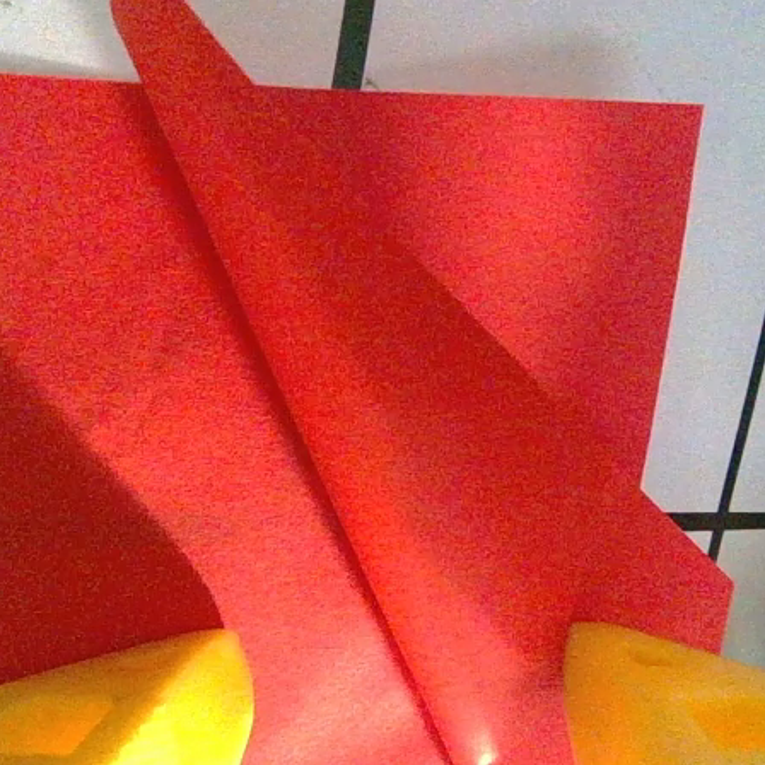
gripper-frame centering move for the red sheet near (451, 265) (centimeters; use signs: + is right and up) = [0.8, 4.8]
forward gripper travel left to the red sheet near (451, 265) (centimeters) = 2.3
